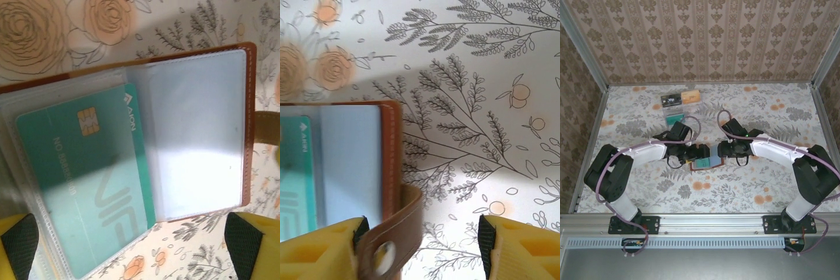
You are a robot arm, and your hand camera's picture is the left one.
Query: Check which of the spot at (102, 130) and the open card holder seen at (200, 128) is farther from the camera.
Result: open card holder seen at (200, 128)
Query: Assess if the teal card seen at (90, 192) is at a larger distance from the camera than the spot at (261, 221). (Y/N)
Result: Y
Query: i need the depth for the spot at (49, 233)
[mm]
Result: 96
